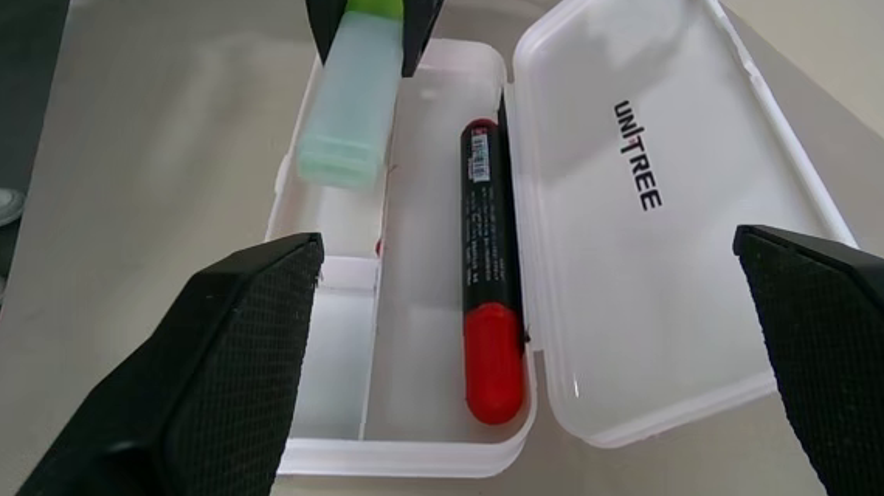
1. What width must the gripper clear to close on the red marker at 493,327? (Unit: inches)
Something like 0.8 inches.
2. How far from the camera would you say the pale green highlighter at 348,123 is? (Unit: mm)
The depth is 191 millimeters.
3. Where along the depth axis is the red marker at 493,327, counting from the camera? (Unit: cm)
About 21.0 centimeters.
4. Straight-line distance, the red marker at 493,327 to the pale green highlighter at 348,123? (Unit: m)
~0.084 meters
